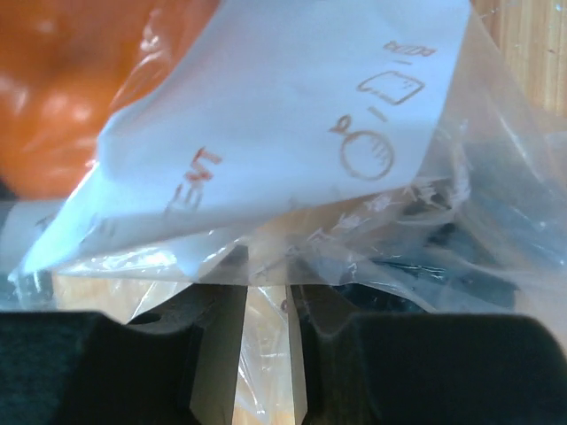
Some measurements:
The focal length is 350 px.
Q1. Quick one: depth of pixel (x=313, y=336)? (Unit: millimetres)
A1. 61 mm

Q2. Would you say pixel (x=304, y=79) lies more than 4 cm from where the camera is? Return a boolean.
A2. true

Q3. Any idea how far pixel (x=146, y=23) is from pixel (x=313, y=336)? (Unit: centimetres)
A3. 7.1 cm

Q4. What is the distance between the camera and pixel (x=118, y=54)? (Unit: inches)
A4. 2.9 in

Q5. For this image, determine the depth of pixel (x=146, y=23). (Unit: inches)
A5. 2.8 in

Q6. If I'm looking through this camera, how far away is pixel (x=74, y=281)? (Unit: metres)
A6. 0.234 m

